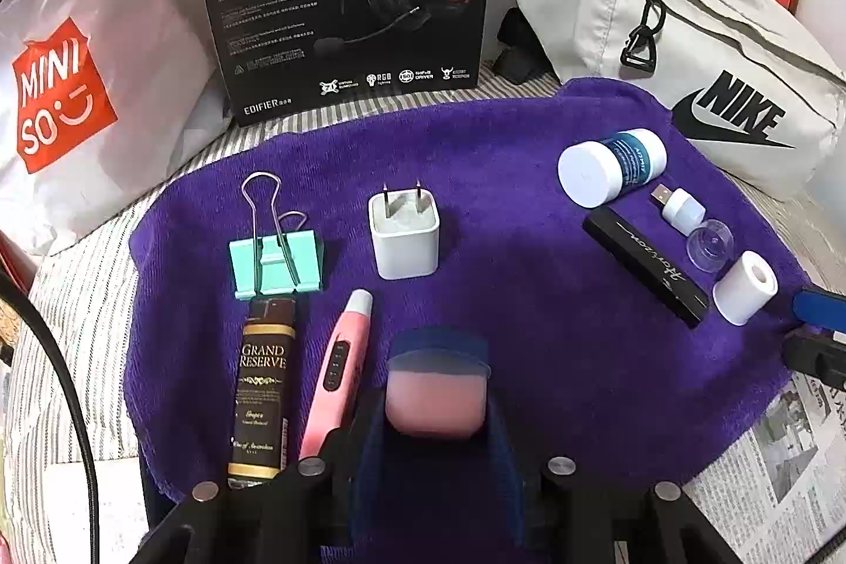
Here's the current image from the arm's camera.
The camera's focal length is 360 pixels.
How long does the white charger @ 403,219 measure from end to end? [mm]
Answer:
Somewhere around 37 mm.
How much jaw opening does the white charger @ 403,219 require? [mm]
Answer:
About 26 mm.
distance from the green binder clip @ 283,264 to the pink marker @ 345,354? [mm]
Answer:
roughly 54 mm
